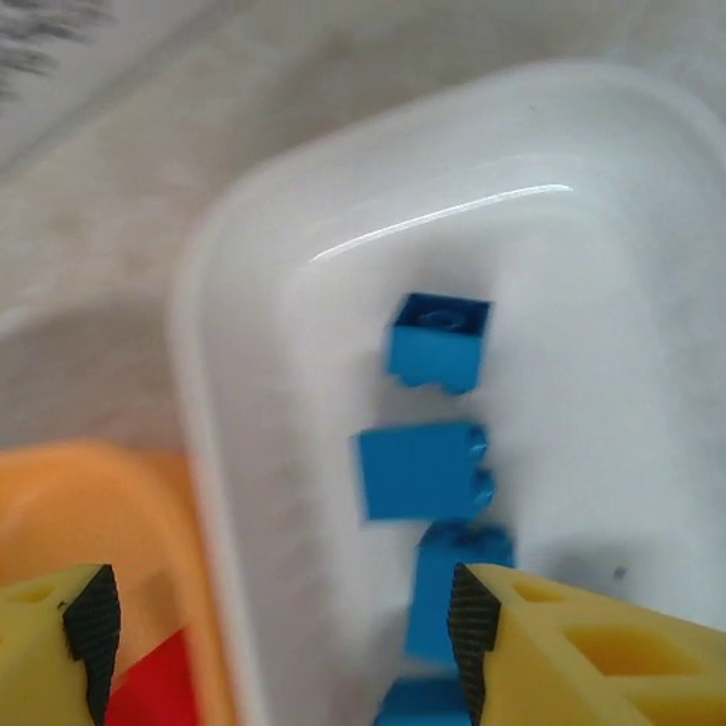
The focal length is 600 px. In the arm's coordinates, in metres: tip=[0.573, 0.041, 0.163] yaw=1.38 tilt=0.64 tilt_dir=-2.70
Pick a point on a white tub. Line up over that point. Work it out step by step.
White tub: at (616, 257)
Going straight down, the gripper lands at: (421, 490)
Error right in the image: about 0.063 m
Error up in the image: about 0.078 m
Image right, in the arm's axes = (cos(yaw), sin(yaw)) = (cos(1.38), sin(1.38)) = (0.190, 0.982)
Image up, in the arm's axes = (-sin(yaw), cos(yaw)) = (-0.982, 0.190)
Move = error right * image right + error up * image up = 0.063 * (0.190, 0.982) + 0.078 * (-0.982, 0.190) = (-0.065, 0.077) m
Goal = tip + move = (0.573, 0.041) + (-0.065, 0.077) = (0.508, 0.118) m
Distance to move = sqrt((-0.065)^2 + 0.077^2) = 0.101 m
Lined up before moving (within 0.02 m)? 0.101 >= 0.02, so no
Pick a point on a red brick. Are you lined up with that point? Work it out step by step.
Red brick: at (158, 687)
Going straight down, the gripper lands at: (421, 490)
Error right in the image: about -0.108 m
Error up in the image: about -0.087 m
Image right, in the arm's axes = (cos(yaw), sin(yaw)) = (cos(1.38), sin(1.38)) = (0.190, 0.982)
Image up, in the arm's axes = (-sin(yaw), cos(yaw)) = (-0.982, 0.190)
Move = error right * image right + error up * image up = -0.108 * (0.190, 0.982) + (-0.087) * (-0.982, 0.190) = (0.065, -0.123) m
Goal = tip + move = (0.573, 0.041) + (0.065, -0.123) = (0.638, -0.082) m
Distance to move = sqrt(0.065^2 + (-0.123)^2) = 0.139 m
Lined up (within 0.02 m)? 0.139 >= 0.02, so no
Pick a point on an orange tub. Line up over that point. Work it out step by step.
Orange tub: at (23, 513)
Going straight down, the gripper lands at: (421, 490)
Error right in the image: about -0.205 m
Error up in the image: about -0.027 m
Image right, in the arm's axes = (cos(yaw), sin(yaw)) = (cos(1.38), sin(1.38)) = (0.190, 0.982)
Image up, in the arm's axes = (-sin(yaw), cos(yaw)) = (-0.982, 0.190)
Move = error right * image right + error up * image up = -0.205 * (0.190, 0.982) + (-0.027) * (-0.982, 0.190) = (-0.012, -0.206) m
Goal = tip + move = (0.573, 0.041) + (-0.012, -0.206) = (0.561, -0.165) m
Distance to move = sqrt((-0.012)^2 + (-0.206)^2) = 0.206 m
Lined up before moving (within 0.02 m)? 0.206 >= 0.02, so no
